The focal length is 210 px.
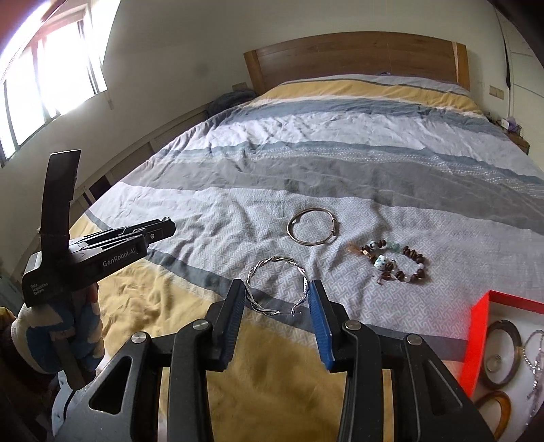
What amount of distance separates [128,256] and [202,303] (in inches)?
4.82

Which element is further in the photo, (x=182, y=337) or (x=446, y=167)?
(x=446, y=167)

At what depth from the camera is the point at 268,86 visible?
1.539 metres

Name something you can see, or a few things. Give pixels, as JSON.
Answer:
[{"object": "twisted silver bangle", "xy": [272, 264]}, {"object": "brown beaded bracelet", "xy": [410, 255]}, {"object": "window", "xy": [44, 78]}, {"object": "red jewelry box", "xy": [479, 326]}, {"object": "plain silver bangle", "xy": [292, 231]}]

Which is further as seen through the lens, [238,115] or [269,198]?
[238,115]

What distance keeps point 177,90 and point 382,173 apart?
1828mm

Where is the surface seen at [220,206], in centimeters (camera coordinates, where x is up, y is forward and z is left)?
(4.6, 37.1, 10.3)

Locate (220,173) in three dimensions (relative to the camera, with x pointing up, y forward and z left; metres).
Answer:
(0.146, 0.494, 0.141)

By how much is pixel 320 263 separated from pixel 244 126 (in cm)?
76.8

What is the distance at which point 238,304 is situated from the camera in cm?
9.8

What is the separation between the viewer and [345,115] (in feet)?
2.209

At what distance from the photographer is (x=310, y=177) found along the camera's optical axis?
374 millimetres

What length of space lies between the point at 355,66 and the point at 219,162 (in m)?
1.398

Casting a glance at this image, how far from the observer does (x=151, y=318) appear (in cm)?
22.7

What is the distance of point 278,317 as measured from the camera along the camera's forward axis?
203mm

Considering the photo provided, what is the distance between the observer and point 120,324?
0.222 metres

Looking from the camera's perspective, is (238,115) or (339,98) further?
(238,115)

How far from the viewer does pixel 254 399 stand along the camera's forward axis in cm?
14.2
